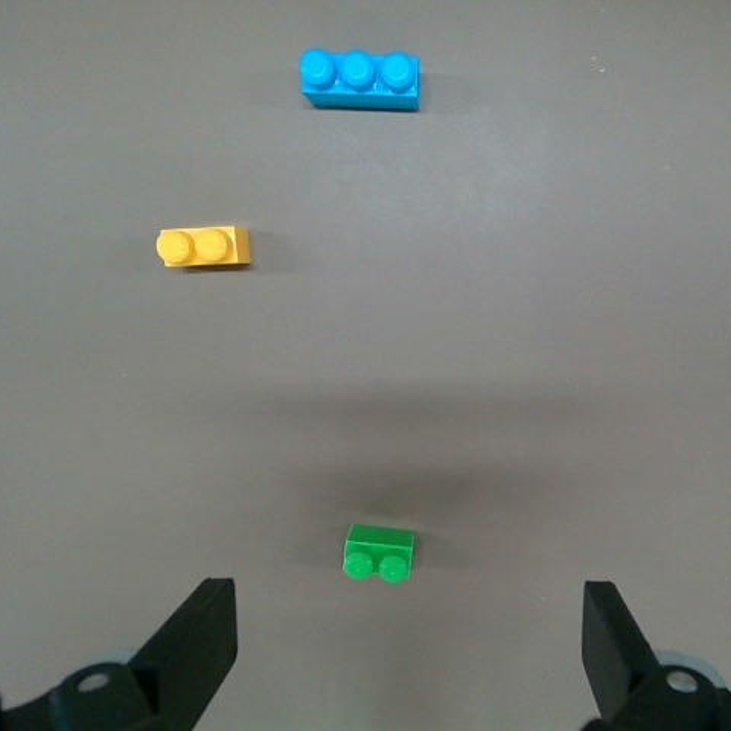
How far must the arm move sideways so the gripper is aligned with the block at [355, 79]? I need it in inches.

Left 2.5 in

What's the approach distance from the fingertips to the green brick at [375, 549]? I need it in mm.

379 mm

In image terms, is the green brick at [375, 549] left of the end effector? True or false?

True

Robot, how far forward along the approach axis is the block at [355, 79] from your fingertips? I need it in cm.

32.4 cm

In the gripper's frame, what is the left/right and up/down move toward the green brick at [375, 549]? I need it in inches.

Left 2.4 in; down 5.4 in

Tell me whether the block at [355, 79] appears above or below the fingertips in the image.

Above

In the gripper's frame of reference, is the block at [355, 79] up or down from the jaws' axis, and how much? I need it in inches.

Up 10.5 in

